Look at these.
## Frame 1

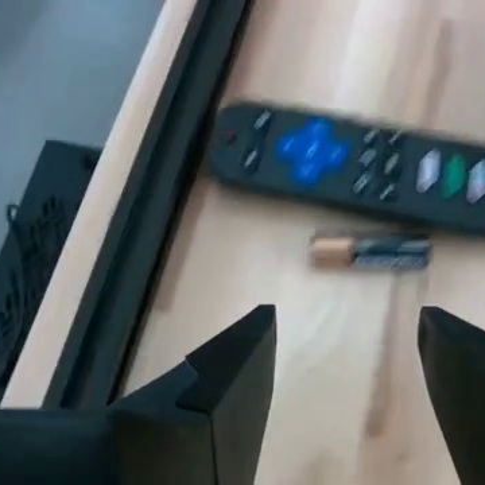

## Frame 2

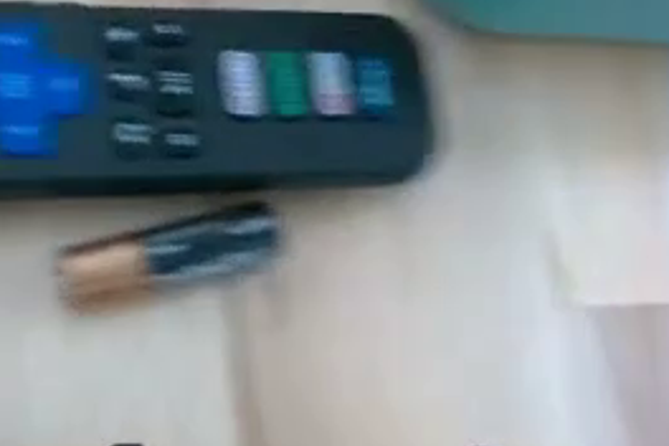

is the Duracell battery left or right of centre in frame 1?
Right.
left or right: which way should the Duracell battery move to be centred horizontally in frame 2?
Right.
